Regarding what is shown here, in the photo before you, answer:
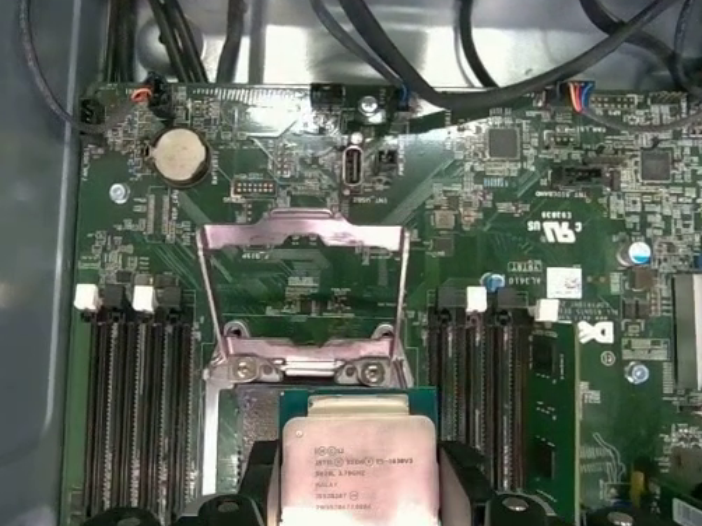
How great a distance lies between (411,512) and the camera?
0.508 feet

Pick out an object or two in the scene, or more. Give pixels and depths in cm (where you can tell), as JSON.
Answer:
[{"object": "green circuit board", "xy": [304, 288], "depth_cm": 20.8}, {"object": "cpu cover", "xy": [304, 235]}]

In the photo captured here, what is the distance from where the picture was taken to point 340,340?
0.672ft

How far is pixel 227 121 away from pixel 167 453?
0.414 ft

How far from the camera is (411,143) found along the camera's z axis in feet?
0.699

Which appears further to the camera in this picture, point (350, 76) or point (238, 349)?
point (350, 76)

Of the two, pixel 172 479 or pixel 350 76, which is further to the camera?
pixel 350 76

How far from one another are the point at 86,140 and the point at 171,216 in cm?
4.5

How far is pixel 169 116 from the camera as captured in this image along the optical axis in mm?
209

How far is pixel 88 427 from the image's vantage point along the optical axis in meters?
0.198

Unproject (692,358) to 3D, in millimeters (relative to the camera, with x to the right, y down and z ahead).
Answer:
(121, 34, 201)

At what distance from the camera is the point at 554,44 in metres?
0.231

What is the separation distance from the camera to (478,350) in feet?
0.670

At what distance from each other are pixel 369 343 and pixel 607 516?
0.346 feet

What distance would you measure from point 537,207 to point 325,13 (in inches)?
4.50

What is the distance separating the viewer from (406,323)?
204mm

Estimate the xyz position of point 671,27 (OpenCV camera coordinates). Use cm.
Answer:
(12.7, -9.3, 22.1)
